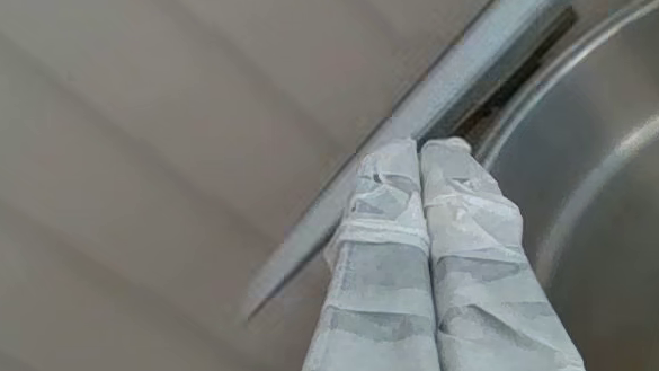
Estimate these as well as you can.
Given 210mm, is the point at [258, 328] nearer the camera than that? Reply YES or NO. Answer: NO
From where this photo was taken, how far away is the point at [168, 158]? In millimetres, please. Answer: 434
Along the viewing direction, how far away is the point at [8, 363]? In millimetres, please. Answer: 444
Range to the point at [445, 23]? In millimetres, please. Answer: 465
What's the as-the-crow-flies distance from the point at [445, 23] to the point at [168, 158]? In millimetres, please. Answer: 191
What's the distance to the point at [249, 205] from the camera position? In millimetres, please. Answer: 467
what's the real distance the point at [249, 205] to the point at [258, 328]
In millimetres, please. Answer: 92
